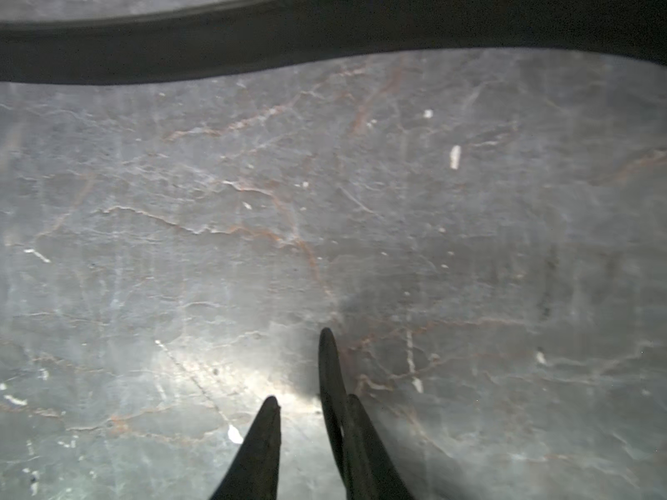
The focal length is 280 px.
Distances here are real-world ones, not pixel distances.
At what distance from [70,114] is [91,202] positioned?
4.4 centimetres

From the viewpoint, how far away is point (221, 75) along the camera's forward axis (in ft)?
0.40

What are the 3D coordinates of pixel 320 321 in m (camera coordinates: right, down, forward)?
(-0.006, 0.030, 0.127)

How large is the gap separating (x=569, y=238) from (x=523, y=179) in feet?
0.08

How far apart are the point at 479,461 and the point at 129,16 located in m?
0.24

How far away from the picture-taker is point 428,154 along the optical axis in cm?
12.4

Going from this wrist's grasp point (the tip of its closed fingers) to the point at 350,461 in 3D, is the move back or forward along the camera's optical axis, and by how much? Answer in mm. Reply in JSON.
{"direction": "back", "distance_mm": 21}

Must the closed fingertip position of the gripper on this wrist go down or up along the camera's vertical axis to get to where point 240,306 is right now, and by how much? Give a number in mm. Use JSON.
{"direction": "up", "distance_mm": 26}

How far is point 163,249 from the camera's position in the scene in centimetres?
13.1

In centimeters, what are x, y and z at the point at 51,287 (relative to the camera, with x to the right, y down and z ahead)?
(-15.1, 1.9, 13.9)

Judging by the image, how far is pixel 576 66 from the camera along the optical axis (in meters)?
0.10

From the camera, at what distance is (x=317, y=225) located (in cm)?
12.6

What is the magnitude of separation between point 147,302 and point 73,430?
0.08m

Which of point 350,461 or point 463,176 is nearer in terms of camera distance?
point 350,461

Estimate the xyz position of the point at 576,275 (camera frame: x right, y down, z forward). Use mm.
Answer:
(87, 9, 108)

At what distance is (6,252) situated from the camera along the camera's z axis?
138 millimetres

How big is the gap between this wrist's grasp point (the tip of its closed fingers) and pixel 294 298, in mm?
45

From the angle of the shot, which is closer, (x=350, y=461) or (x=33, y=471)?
(x=350, y=461)

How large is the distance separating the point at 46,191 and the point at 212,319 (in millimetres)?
114

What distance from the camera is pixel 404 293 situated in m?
0.13

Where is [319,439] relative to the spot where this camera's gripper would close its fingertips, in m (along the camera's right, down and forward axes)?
(0.000, 0.029, 0.031)

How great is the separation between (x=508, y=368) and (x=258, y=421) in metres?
0.10

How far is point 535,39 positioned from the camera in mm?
107

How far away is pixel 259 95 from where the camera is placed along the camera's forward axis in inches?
4.81
